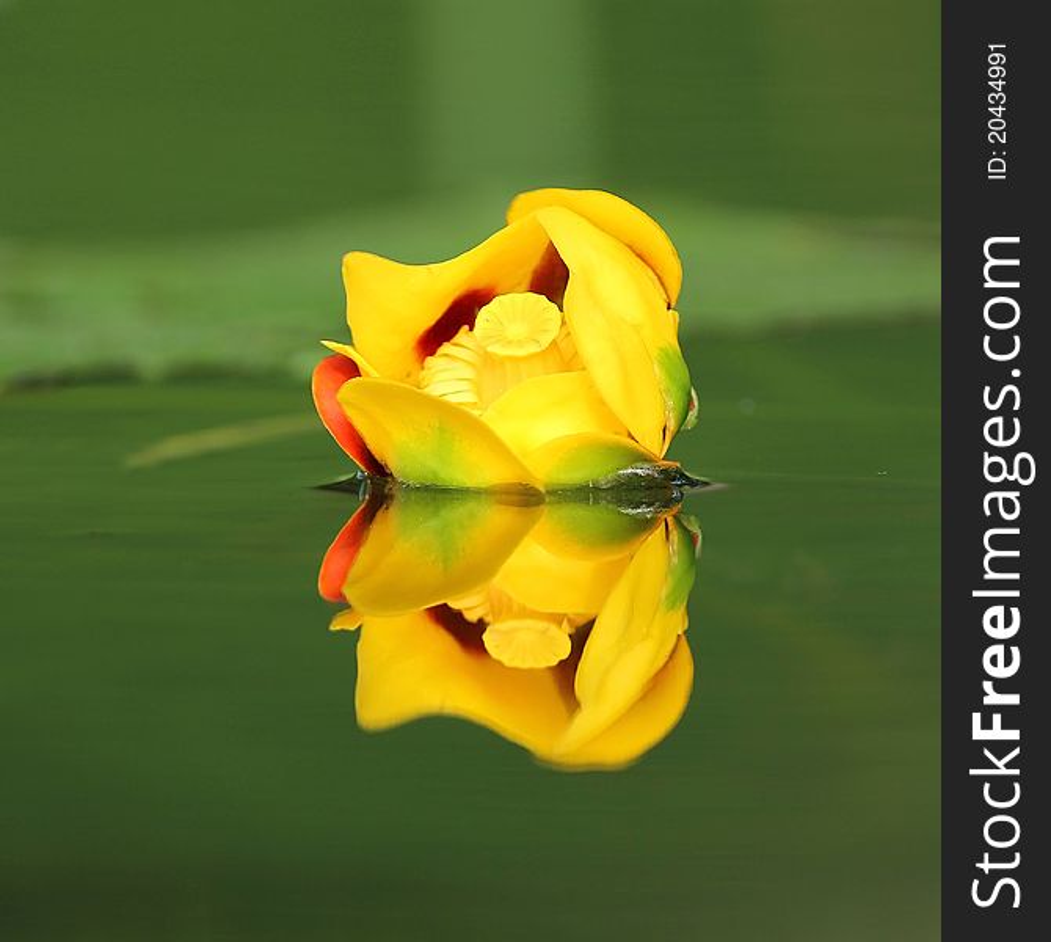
Question: Can you measure the flower center near (501, 352) to the yellow petal near (615, 321) in cm? Digits only.
Answer: 1.7

Question: Is the flower center near (501, 352) further back in the scene than the spot at (174, 380)?
Answer: Nope

Question: So how far is the yellow water lily flower near (515, 354) from the yellow stamen disc near (518, 324) in cm? Digits only.
Answer: 0.4

Question: At what distance from the camera does the yellow stamen disc near (518, 324) appear in cm? Digits only.
Answer: 40.1

Question: I'm trying to figure out if the spot at (236, 533) or the spot at (280, 423) is closer to the camera. Which?
Answer: spot at (236, 533)

Question: distance camera the yellow water lily flower near (515, 354)
[cm] Digits only.
Answer: 40.1

Question: What's the camera depth reading for the yellow petal near (615, 321) in cm? Digits only.
Answer: 39.4

